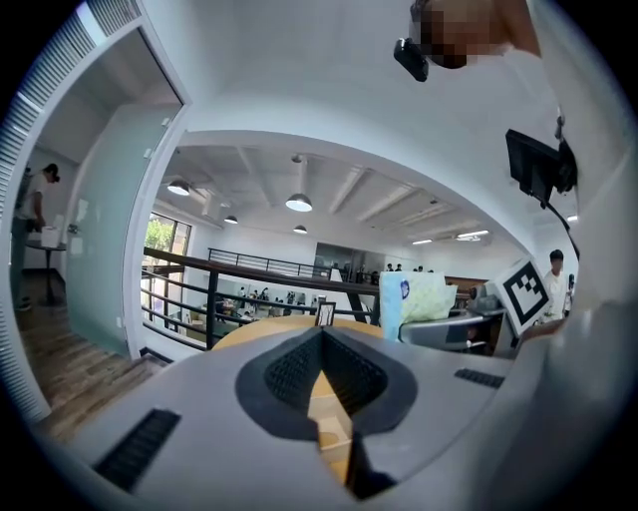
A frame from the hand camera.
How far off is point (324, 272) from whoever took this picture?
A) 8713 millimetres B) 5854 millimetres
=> B)
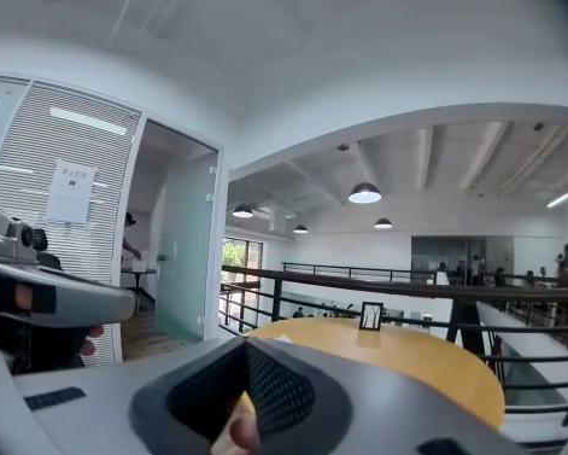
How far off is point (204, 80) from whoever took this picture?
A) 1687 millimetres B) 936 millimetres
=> A)
